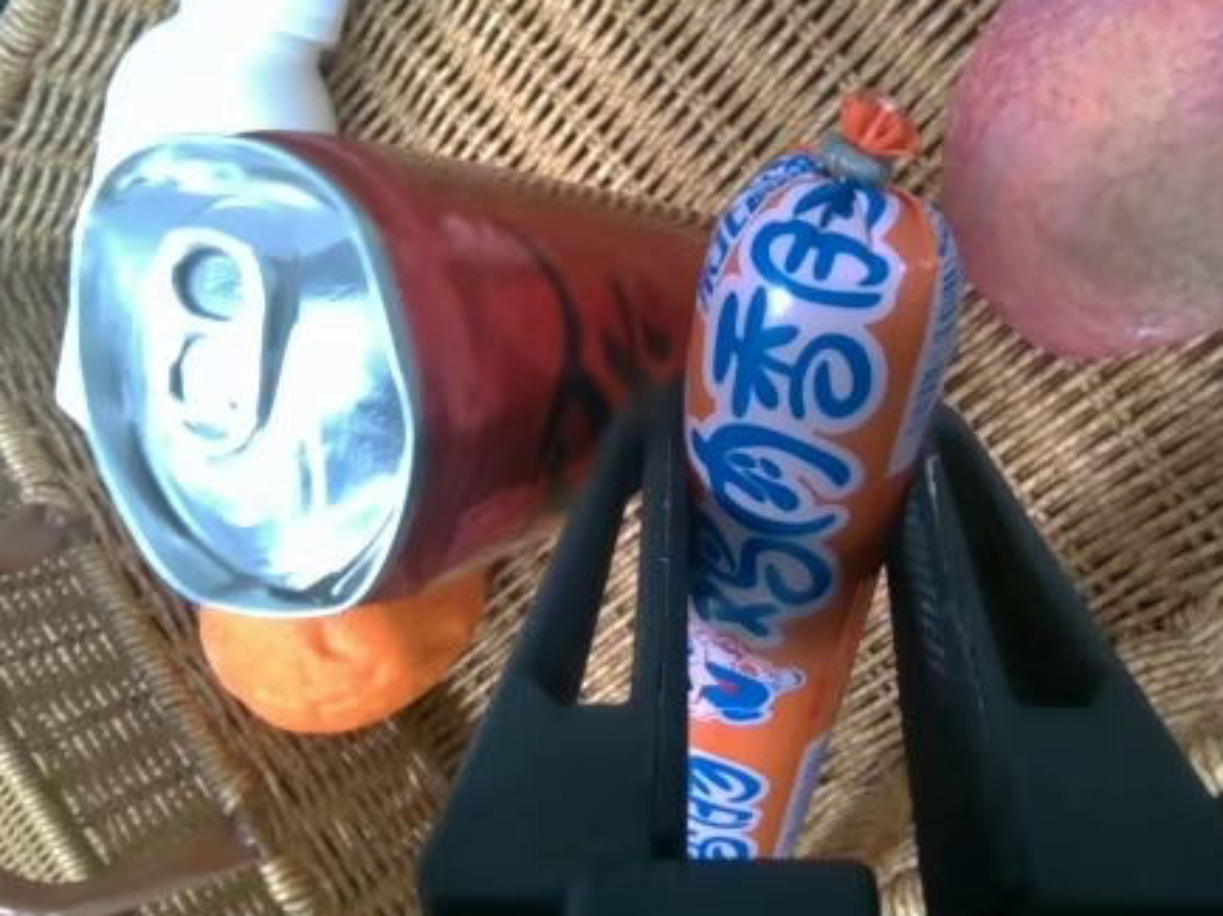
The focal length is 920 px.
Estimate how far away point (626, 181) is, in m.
0.242
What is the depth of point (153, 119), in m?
0.237
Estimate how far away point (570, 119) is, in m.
0.246
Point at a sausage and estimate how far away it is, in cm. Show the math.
Pixel: (801, 449)
Endpoints: (688, 465), (900, 501)
Apparent size = √((900 − 688)² + (501 − 465)²) = 215 px
Real size ≈ 2.5 cm
Distance = focal length × real size ÷ apparent size = 920 × 2.5 ÷ 215 = 10.7 cm
